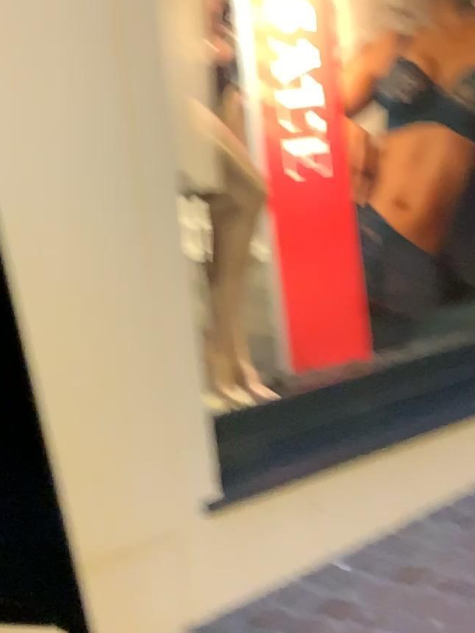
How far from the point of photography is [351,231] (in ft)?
13.7

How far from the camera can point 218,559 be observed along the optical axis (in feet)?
9.30

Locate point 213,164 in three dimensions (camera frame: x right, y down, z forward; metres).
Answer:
(-0.07, -0.44, 3.44)

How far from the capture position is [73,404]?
8.27 ft

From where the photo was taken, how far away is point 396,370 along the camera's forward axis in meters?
3.46

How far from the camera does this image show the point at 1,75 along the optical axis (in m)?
2.37

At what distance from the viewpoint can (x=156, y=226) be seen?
2650 millimetres

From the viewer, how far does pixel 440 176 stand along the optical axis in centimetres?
443

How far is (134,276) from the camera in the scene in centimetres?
262

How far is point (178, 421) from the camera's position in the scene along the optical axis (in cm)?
275
